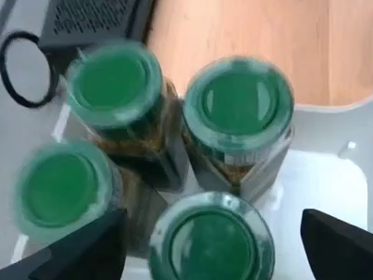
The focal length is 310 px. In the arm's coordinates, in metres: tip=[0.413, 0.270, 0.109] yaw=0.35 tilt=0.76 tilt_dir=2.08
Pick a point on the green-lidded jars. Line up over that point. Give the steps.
Green-lidded jars: pixel (209, 246)
Going straight down, the gripper lands at: (217, 225)
Error right in the image ~ -0.002 m
Error up in the image ~ -0.009 m
Image right, in the arm's axes = (cos(yaw), sin(yaw)) = (cos(0.35), sin(0.35)) = (0.939, 0.343)
Image up, in the arm's axes = (-sin(yaw), cos(yaw)) = (-0.343, 0.939)
Move = error right * image right + error up * image up = -0.002 * (0.939, 0.343) + (-0.009) * (-0.343, 0.939) = (0.001, -0.009) m
Goal = tip + move = (0.413, 0.270) + (0.001, -0.009) = (0.414, 0.261) m
Distance to move = sqrt(0.001**2 + (-0.009)**2) = 0.009 m
Lined up already (within 0.02 m)? 0.009 < 0.02, so yes
